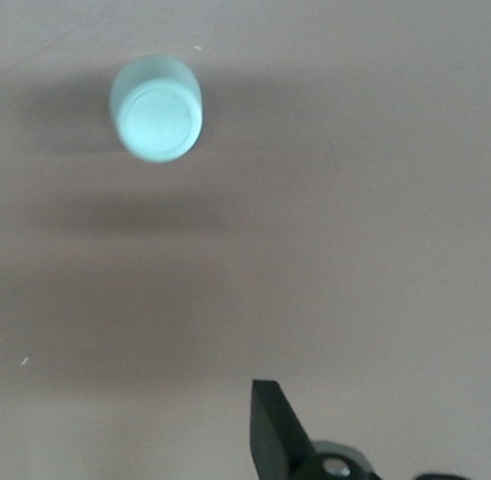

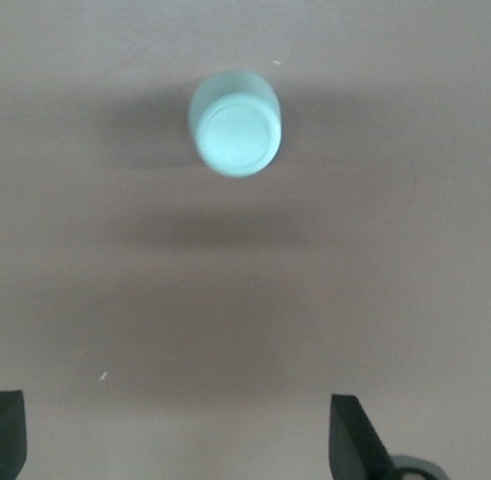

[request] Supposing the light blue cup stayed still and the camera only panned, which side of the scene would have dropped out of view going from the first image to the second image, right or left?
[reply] Right.
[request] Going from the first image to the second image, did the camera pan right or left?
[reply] Left.
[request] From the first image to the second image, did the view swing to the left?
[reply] Yes.
